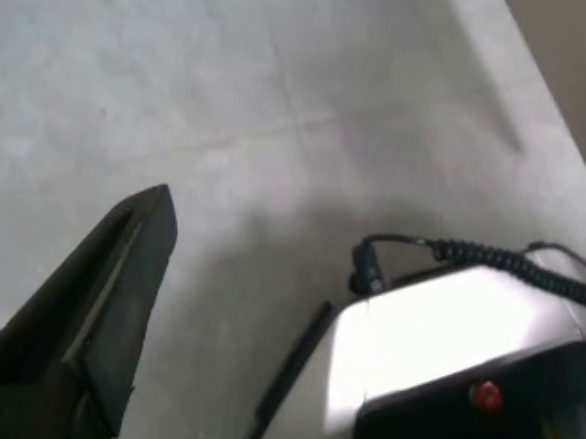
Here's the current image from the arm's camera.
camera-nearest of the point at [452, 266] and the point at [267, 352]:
point at [452, 266]
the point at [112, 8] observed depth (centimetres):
77.7
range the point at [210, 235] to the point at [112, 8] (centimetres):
31.7
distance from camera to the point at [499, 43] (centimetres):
85.6
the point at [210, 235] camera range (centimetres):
76.3
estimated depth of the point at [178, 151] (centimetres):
77.0
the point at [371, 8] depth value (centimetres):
83.2
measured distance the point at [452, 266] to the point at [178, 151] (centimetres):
39.4
